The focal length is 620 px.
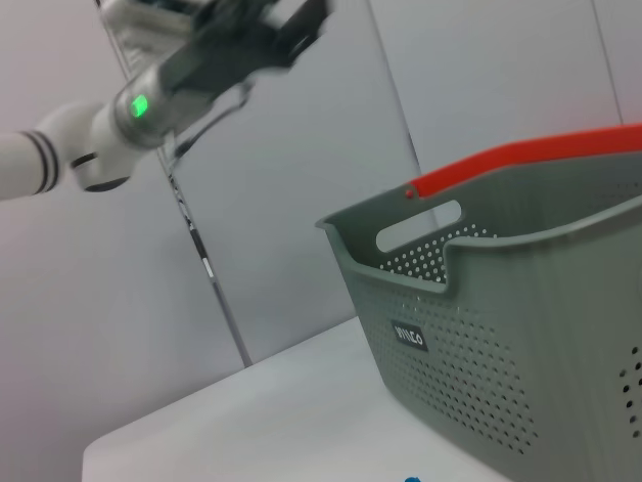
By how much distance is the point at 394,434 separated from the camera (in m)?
0.581

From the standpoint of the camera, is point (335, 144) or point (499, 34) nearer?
point (499, 34)

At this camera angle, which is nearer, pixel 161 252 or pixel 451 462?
pixel 451 462

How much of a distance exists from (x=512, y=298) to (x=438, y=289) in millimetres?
73

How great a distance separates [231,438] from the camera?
699 mm

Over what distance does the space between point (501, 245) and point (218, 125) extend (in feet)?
1.960

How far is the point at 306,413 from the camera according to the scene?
0.689 meters

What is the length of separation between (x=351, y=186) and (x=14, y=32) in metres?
0.484

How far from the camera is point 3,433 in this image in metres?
0.836

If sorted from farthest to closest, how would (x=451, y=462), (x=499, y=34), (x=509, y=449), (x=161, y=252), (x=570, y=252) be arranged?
(x=161, y=252) > (x=499, y=34) > (x=451, y=462) > (x=509, y=449) > (x=570, y=252)

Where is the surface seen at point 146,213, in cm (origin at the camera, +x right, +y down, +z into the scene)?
(-23.8, -3.8, 85.2)

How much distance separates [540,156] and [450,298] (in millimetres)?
312

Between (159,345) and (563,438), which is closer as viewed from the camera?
(563,438)

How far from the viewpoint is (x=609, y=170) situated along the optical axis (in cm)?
58.2

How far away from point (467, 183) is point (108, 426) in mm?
589

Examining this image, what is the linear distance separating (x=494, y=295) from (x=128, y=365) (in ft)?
2.098

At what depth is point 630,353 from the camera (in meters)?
0.351

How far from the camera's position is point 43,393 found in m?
0.844

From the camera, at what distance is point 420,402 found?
55.5 centimetres

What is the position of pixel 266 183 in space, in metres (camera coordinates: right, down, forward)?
(-0.079, -0.083, 0.892)

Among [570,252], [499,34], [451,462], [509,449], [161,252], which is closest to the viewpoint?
[570,252]

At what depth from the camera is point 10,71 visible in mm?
783

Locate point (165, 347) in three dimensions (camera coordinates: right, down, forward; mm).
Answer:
(-220, 151, 881)
